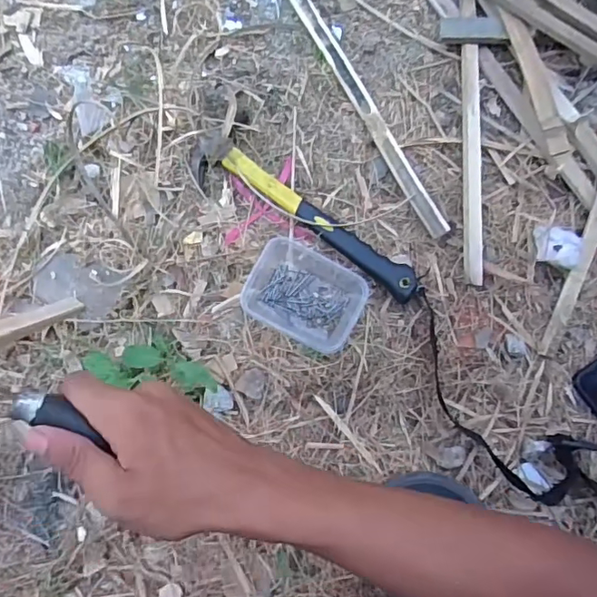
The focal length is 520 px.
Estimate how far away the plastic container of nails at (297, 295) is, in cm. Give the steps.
Edge pixels: (252, 268), (357, 323)
Real span ≈ 11.6 cm
Span in pixels = √((357 - 252)² + (323 - 268)²) = 119 px
Distance = focal length × real span / span in pixels = 520 × 11.6 / 119 = 50.7 cm
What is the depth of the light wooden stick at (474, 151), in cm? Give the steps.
Edge pixels: (471, 45), (474, 286)
Real span ≈ 24.6 cm
Span in pixels = √((474 - 471)² + (286 - 45)²) = 241 px
Distance = focal length × real span / span in pixels = 520 × 24.6 / 241 = 53.1 cm
